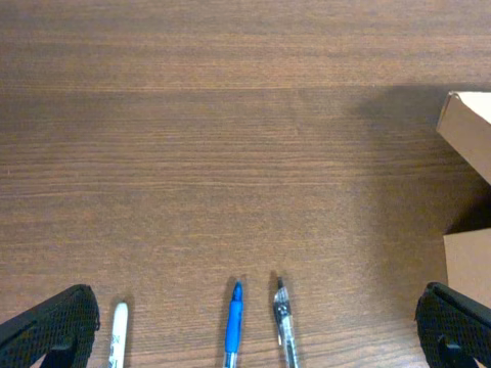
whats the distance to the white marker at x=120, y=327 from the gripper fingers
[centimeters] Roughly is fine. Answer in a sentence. The distance separating the white marker at x=120, y=327 from the fingertips is 23cm.
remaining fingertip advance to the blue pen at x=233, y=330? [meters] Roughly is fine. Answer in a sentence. The approach-axis offset between the TCP and the blue pen at x=233, y=330 is 0.13m.
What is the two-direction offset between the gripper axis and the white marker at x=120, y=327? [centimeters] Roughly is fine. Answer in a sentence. To line the gripper up with the white marker at x=120, y=327 in its own frame, it should move 12cm to the left and 16cm down.
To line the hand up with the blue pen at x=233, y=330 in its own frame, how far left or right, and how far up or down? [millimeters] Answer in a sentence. Aligning the claw with the blue pen at x=233, y=330 in the end effector's frame takes 24mm to the left and 161mm down.
